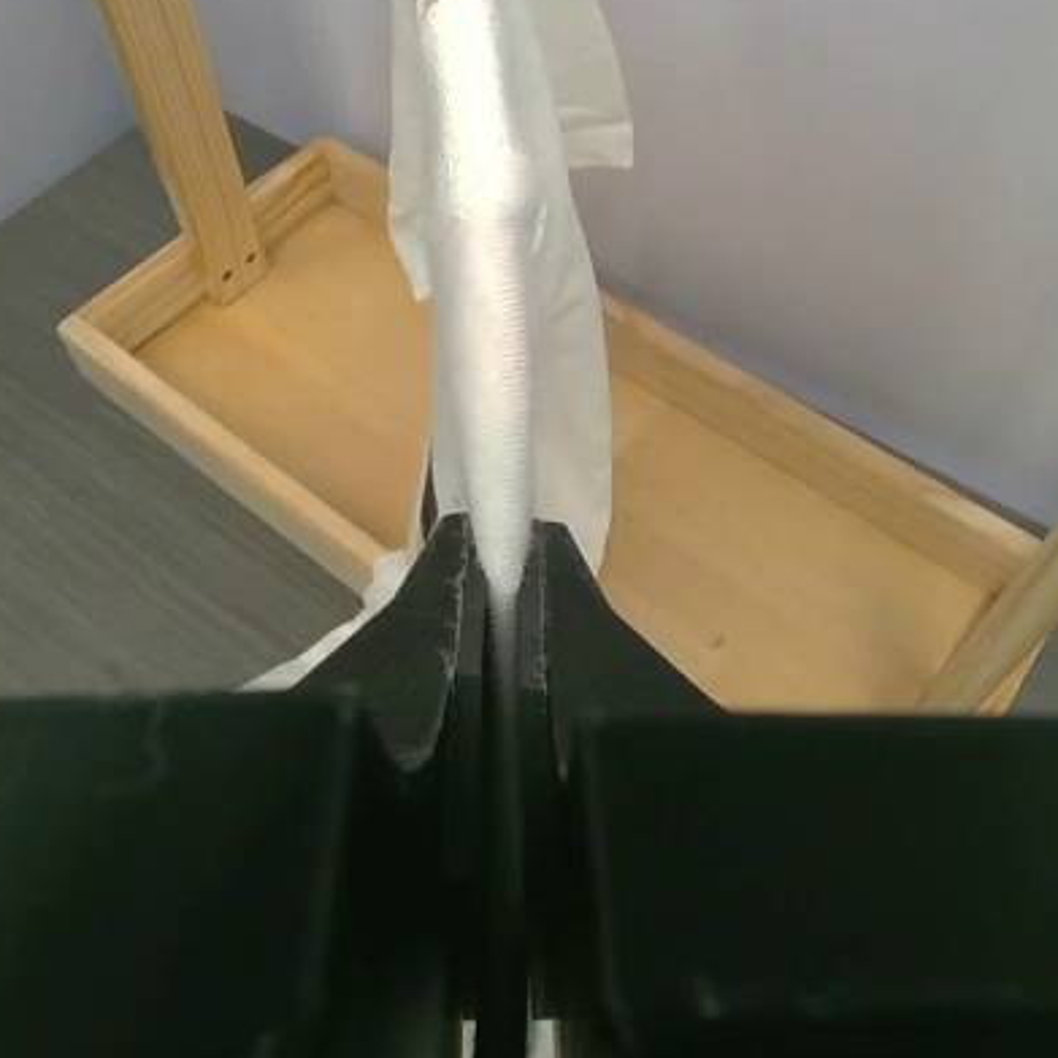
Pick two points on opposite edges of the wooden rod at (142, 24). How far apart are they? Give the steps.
Actual size ≈ 4.7 cm
Edges: (112, 36), (191, 7)
Size in pixels = √((191 − 112)² + (36 − 7)²) = 84 px
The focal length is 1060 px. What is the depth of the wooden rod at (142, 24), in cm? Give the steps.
Distance from the camera = focal length × actual size ÷ size in pixels = 1060 × 4.7 ÷ 84 = 59.3 cm
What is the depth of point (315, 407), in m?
0.680
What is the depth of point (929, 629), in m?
0.587
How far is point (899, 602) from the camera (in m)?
0.597
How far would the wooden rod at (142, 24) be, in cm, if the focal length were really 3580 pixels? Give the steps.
Distance from the camera = focal length × actual size ÷ size in pixels = 3580 × 4.7 ÷ 84 = 200.3 cm
